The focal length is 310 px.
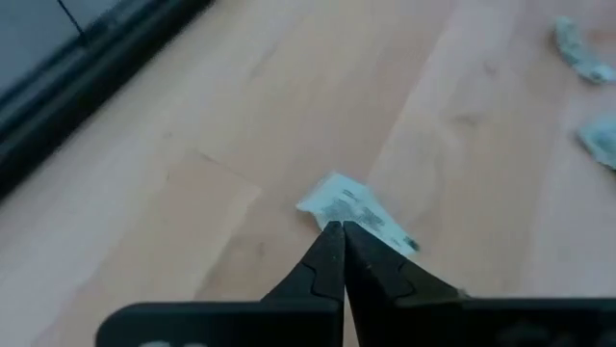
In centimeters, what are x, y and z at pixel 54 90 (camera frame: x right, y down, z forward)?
(-14.0, -4.7, 16.9)

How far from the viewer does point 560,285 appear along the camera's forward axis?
0.154 m

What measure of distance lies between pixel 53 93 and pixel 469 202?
23.6 cm

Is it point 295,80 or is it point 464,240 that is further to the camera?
point 295,80

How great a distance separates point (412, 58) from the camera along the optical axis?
8.41 inches

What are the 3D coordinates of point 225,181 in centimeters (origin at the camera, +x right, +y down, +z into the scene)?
(-4.6, 0.3, 16.9)

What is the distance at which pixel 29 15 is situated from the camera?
53.74 inches

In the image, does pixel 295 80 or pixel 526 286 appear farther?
pixel 295 80

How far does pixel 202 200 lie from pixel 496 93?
196 mm

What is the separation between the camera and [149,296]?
0.472 feet

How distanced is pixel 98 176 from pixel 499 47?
0.894 feet

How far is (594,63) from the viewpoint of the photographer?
0.219m

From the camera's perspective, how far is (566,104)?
0.668 feet

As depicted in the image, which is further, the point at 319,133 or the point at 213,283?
the point at 319,133

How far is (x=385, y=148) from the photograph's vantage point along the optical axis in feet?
0.599

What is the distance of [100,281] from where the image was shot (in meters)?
0.145

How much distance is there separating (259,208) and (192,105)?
79 mm

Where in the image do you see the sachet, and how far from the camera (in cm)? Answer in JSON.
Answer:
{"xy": [351, 204], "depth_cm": 16.5}
